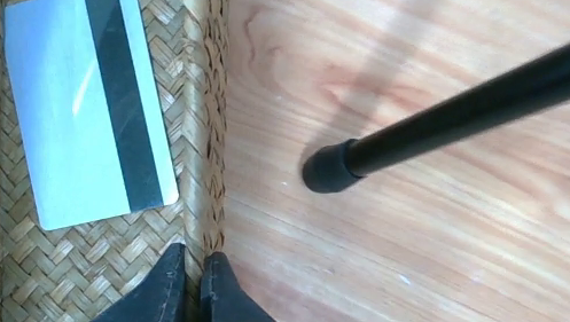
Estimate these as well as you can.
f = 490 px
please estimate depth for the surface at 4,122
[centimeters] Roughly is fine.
About 19 cm from the camera.

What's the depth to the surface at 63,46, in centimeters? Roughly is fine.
19 cm, roughly.

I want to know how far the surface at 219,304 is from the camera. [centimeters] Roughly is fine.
10 cm or so.

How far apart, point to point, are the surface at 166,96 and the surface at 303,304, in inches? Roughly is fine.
4 in or so.

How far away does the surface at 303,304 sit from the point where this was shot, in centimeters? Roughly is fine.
Approximately 21 cm.

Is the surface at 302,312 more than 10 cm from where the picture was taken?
Yes

